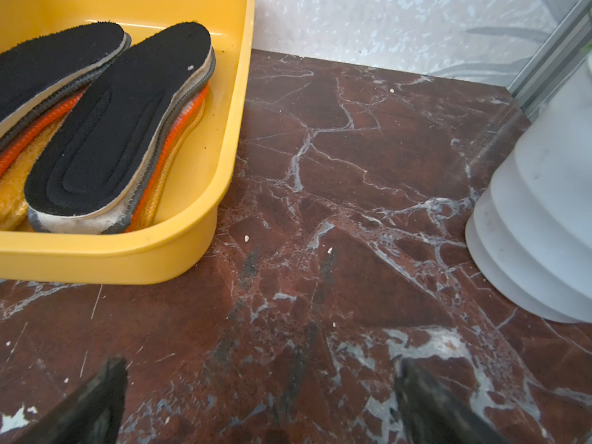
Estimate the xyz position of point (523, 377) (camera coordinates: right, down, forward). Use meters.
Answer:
(0.133, 0.086, 0.183)

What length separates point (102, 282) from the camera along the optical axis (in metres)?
0.133

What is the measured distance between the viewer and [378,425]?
0.147m

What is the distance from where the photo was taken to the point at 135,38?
29.9 cm

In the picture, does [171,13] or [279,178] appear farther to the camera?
[171,13]

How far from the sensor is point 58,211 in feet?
0.437

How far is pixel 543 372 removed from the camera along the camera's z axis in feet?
0.614

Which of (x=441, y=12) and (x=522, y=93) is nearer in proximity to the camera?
(x=441, y=12)

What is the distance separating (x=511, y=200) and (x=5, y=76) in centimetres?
36.9

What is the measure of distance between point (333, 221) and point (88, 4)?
38.3cm

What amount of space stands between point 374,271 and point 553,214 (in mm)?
95

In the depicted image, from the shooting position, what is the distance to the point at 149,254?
0.375 feet

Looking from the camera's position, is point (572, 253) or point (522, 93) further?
point (522, 93)

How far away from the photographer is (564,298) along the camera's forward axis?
0.592 ft

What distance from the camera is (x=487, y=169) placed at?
294mm

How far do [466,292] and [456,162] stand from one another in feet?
0.449

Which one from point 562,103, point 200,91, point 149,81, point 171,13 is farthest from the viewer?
point 171,13

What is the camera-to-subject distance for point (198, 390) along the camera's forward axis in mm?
135

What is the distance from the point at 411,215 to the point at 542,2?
0.335 metres

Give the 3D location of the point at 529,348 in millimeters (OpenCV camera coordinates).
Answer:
(145, 74, 194)

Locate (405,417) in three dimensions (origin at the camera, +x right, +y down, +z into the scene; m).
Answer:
(0.035, 0.061, 0.097)

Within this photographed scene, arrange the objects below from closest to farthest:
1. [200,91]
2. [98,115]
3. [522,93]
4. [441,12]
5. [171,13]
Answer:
[98,115]
[200,91]
[171,13]
[441,12]
[522,93]

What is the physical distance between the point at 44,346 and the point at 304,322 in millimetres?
147
